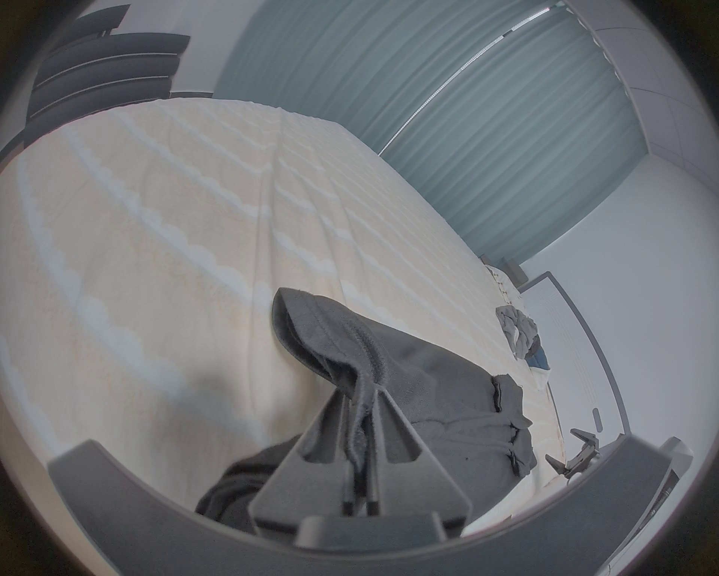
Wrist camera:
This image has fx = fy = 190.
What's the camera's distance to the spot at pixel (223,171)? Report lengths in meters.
0.163
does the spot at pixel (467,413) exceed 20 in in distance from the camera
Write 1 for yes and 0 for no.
0
